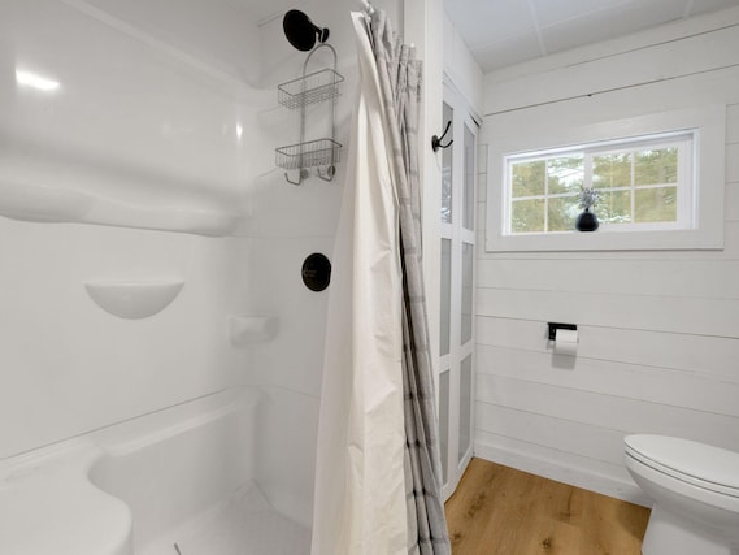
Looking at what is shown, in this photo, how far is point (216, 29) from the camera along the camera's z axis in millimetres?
1511

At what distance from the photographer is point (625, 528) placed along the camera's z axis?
66.4 inches

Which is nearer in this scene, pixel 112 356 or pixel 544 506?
pixel 112 356

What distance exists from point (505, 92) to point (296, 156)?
1381 millimetres

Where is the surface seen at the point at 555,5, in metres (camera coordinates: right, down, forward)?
(0.83, -1.22, 1.65)

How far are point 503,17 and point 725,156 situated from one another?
3.86 ft

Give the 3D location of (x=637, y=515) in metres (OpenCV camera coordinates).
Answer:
(1.26, 1.13, 1.77)

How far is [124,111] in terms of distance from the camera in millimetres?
1245

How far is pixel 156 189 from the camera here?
1.34 m

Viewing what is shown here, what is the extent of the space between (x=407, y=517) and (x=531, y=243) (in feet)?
5.17

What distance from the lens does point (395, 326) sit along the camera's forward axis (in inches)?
41.0

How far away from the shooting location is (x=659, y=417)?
182cm

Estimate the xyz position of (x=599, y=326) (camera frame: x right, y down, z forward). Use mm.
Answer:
(1195, 258, 1937)

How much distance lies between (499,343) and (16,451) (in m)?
2.17

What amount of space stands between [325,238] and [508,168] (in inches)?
53.6

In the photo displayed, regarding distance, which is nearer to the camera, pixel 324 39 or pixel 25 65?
pixel 25 65

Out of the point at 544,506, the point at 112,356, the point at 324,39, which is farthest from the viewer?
the point at 544,506

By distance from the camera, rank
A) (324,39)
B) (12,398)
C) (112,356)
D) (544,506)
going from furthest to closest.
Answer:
(544,506), (324,39), (112,356), (12,398)

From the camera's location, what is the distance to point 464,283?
6.63ft

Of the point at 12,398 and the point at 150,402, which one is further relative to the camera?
the point at 150,402

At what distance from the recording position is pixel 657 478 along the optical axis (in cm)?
140

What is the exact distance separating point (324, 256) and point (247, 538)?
1147 mm

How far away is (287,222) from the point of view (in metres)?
1.58
